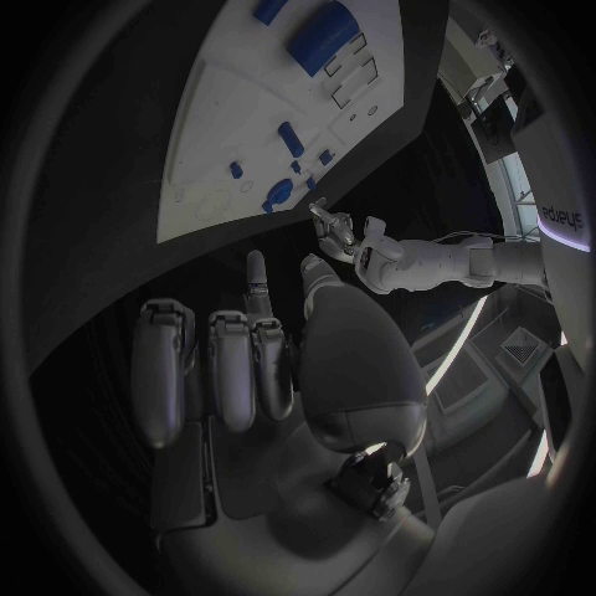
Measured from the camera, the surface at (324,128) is 23 centimeters away.
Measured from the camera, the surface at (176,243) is 27 centimeters away.
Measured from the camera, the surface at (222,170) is 18 centimeters away.
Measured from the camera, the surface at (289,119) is 17 centimeters away.
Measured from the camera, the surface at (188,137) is 11 centimeters away.
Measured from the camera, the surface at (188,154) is 12 centimeters away.
